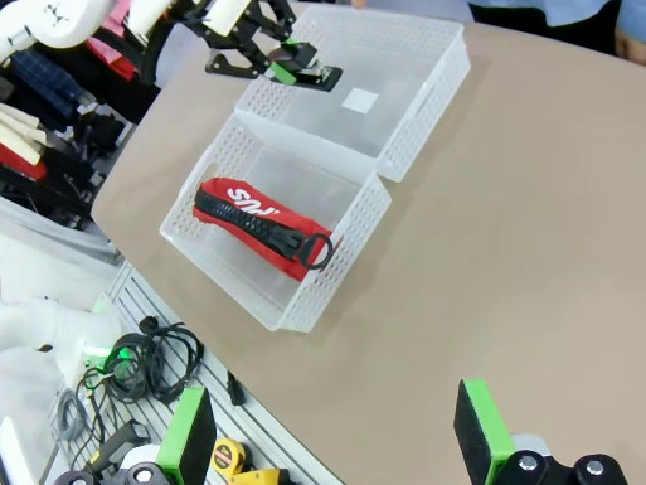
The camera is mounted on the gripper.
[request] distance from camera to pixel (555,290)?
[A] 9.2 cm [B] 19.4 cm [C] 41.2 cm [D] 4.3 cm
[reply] [C]
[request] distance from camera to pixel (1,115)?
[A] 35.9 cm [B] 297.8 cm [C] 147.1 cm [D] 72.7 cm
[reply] [C]
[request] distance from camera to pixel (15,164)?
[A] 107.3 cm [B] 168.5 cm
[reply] [B]
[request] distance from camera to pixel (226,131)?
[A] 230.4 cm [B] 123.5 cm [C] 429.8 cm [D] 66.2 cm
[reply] [D]
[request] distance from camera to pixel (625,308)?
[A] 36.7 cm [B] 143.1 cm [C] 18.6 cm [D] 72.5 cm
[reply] [A]
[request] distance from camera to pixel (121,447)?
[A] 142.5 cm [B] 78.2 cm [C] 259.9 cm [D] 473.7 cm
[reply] [B]
